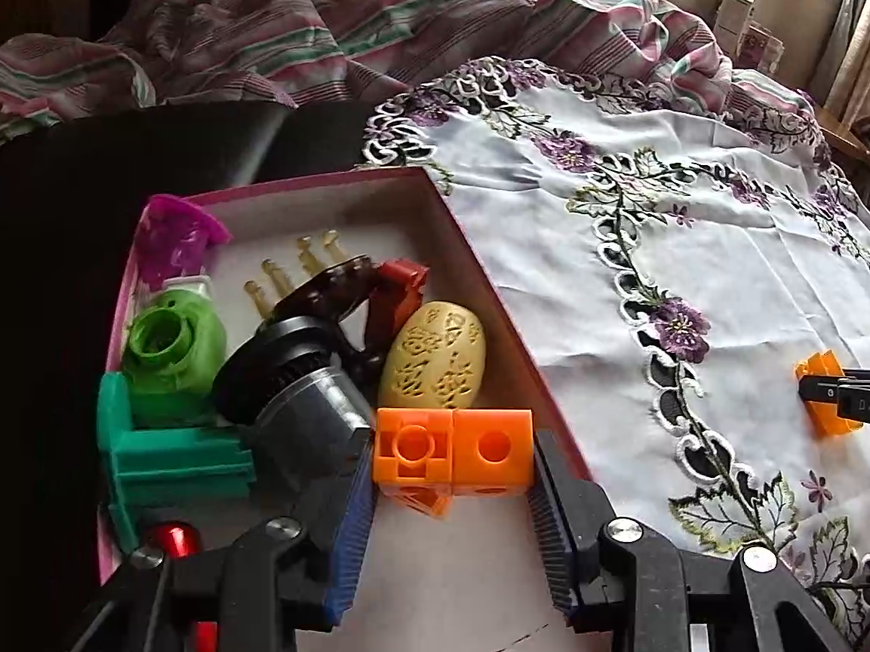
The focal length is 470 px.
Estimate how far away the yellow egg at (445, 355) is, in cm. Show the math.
Actual span: about 4.4 cm
Endpoints: (387, 354), (485, 356)
Span in pixels = sqrt((485 - 387)^2 + (356 - 354)^2) = 98 px
Depth = focal length * actual span / span in pixels = 470 * 4.4 / 98 = 21.1 cm
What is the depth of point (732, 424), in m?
0.237
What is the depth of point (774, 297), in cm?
32.7
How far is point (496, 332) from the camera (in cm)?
22.5
